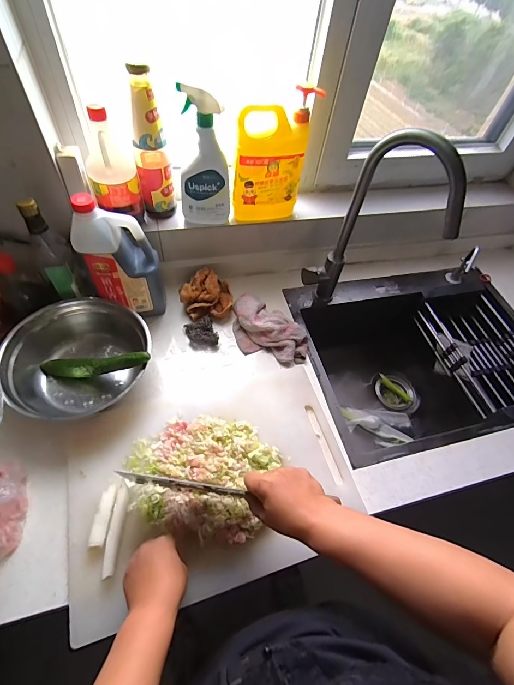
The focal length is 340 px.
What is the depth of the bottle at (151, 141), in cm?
67.4
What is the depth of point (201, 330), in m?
0.740
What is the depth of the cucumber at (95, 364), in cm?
64.3
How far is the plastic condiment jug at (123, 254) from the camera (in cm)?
67.6
